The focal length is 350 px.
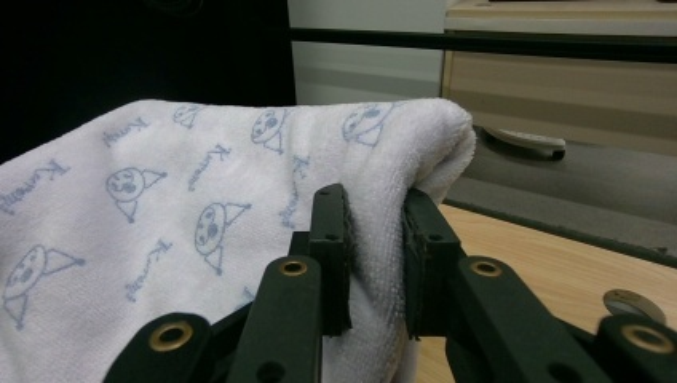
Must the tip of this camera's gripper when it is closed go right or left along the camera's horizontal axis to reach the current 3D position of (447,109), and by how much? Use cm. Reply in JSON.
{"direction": "right", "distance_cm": 2.2}

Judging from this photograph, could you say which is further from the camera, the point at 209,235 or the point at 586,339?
the point at 209,235

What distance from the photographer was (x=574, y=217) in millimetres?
1332

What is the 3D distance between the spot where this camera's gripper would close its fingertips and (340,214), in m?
0.027

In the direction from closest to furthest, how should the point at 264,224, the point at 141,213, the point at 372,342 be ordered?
1. the point at 372,342
2. the point at 264,224
3. the point at 141,213

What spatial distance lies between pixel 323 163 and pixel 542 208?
152.3 cm

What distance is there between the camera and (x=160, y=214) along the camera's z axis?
0.458 ft

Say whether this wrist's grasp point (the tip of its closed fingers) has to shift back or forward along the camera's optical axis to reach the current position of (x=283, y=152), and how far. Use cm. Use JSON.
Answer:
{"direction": "forward", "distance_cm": 2.1}

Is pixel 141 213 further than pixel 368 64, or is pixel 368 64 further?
pixel 368 64

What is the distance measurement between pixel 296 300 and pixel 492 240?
1.419 ft

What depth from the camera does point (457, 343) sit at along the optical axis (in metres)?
0.072

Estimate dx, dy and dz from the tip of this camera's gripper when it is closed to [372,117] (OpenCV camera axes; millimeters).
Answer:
(3, -31, 2)

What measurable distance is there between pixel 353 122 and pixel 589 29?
1.269 metres

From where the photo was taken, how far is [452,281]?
73 millimetres

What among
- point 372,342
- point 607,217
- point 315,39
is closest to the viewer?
point 372,342

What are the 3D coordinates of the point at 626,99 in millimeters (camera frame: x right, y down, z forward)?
(908, -288, 1083)

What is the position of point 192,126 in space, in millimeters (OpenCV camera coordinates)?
(-72, -32, 171)

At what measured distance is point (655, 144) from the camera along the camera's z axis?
110.2cm

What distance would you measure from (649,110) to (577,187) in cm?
48.7

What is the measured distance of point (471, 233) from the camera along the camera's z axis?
45.1 cm

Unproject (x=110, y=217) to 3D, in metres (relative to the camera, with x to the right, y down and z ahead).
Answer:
(-0.094, 0.011, 0.143)

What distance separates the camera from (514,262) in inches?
15.94

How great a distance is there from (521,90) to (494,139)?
2.349ft

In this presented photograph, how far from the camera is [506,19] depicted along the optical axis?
1.125m

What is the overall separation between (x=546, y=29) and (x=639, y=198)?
2.778 ft

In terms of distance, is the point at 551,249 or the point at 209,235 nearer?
the point at 209,235

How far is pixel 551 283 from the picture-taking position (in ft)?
1.236
